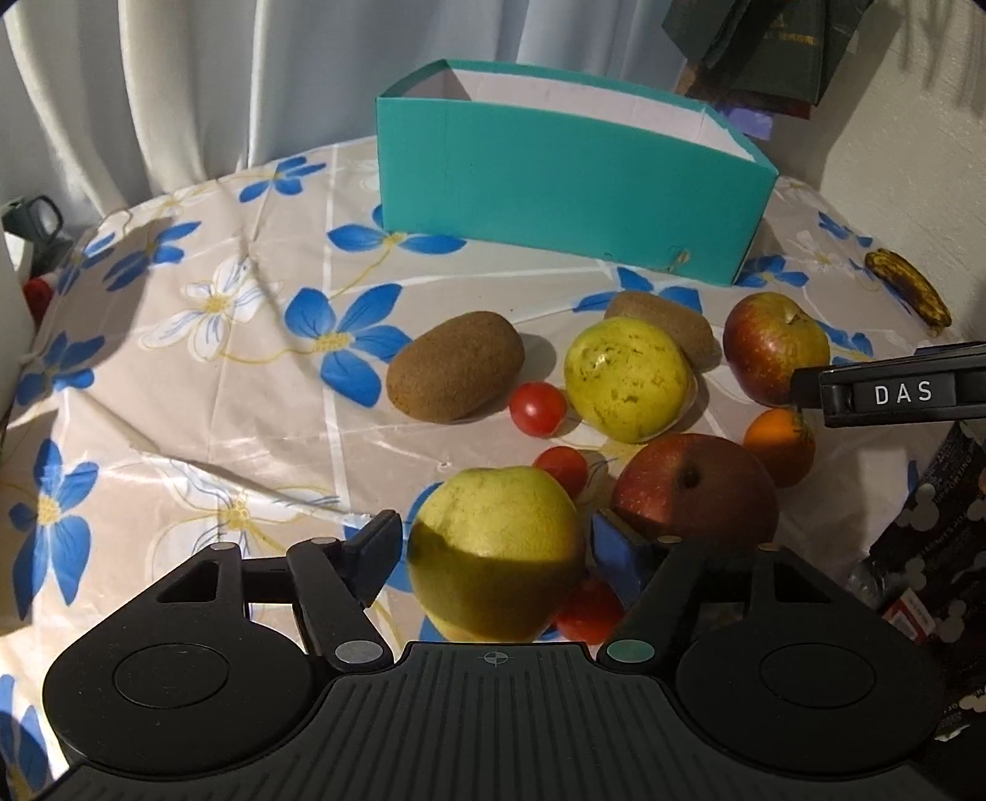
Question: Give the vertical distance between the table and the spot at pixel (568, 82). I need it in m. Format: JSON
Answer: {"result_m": 0.093}

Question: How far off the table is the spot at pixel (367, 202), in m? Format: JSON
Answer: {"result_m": 0.000}

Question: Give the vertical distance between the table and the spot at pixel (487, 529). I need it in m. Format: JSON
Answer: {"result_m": 0.066}

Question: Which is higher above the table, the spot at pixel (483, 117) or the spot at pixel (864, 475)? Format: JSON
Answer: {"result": "spot at pixel (483, 117)"}

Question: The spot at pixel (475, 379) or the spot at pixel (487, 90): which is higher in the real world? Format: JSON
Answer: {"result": "spot at pixel (487, 90)"}

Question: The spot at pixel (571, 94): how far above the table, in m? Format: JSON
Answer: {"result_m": 0.081}

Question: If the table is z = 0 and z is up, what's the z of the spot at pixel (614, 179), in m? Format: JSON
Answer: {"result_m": 0.068}

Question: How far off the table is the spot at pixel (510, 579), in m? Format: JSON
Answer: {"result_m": 0.062}

